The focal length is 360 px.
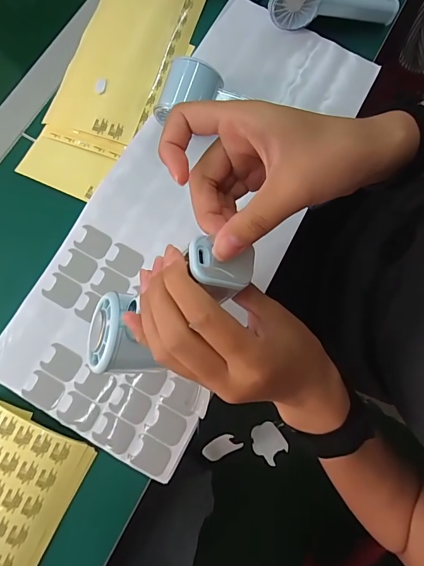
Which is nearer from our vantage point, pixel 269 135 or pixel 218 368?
pixel 269 135

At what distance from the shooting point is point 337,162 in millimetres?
174

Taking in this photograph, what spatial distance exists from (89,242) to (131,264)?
0.047 meters

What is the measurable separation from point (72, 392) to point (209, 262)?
225mm

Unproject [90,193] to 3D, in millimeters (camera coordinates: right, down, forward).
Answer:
(-127, -98, 374)

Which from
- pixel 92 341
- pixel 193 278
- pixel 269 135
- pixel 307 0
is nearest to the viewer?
pixel 269 135

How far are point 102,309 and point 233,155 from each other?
161 millimetres

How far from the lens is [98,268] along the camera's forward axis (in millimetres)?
362

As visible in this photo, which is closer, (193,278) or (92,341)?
(193,278)

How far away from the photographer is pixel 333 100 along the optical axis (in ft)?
1.192

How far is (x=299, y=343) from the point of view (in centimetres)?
23.2

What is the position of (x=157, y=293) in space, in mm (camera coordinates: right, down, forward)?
(-30, 3, 208)

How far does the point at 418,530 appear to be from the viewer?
29.7cm

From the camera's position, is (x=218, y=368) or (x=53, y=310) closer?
(x=218, y=368)

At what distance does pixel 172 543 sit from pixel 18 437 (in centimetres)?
40.5

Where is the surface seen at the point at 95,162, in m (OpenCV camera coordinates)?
(-0.123, -0.132, 0.372)

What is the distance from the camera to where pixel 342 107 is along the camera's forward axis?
14.35 inches

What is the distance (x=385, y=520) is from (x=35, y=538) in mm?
287

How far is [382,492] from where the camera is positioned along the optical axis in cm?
31.0

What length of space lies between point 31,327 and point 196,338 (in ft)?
0.746

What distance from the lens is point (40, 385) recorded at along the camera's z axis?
361 millimetres

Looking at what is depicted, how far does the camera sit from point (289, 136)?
0.568 ft

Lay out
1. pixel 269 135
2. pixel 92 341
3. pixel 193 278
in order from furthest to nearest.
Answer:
pixel 92 341, pixel 193 278, pixel 269 135
